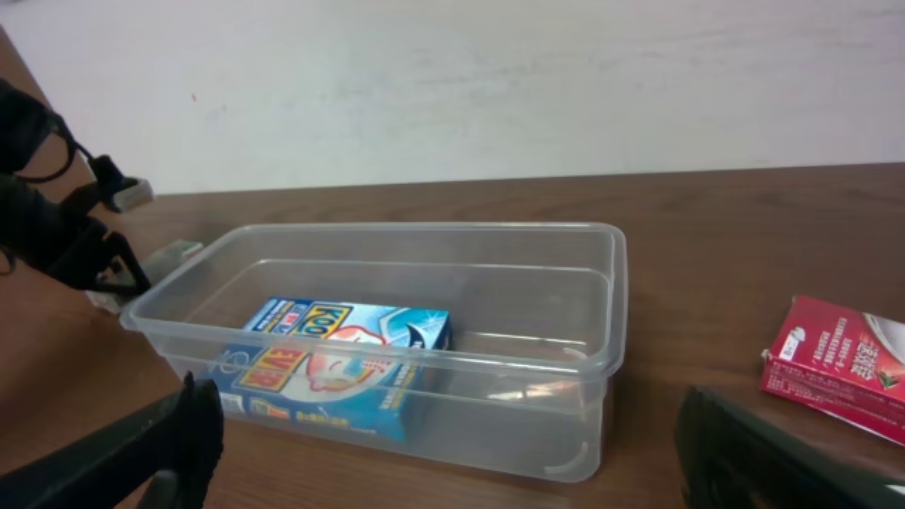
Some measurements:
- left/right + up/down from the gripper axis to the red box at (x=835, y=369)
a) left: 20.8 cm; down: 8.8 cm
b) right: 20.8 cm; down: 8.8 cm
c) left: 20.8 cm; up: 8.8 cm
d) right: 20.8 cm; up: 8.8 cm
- b
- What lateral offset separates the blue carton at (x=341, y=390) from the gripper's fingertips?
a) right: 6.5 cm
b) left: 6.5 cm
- b
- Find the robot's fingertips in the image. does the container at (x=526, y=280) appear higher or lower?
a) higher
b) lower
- a
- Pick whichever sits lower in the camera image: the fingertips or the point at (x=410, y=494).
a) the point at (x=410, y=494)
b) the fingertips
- a
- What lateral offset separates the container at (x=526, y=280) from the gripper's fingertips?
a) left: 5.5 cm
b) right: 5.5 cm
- b
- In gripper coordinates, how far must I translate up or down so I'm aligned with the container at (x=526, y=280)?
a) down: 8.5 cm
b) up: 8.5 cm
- a
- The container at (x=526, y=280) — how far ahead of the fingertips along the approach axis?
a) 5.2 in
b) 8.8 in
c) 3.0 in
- b
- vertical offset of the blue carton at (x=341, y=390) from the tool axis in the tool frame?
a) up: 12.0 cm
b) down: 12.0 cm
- b
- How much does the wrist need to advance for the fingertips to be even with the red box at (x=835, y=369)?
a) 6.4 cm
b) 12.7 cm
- b
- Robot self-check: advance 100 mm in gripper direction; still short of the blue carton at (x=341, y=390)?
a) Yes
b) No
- a
